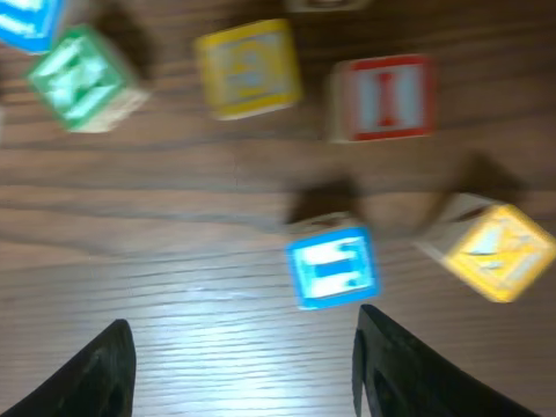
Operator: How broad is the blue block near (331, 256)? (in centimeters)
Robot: It measures about 3.3 cm.
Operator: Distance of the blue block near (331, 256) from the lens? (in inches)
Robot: Somewhere near 5.9 in.
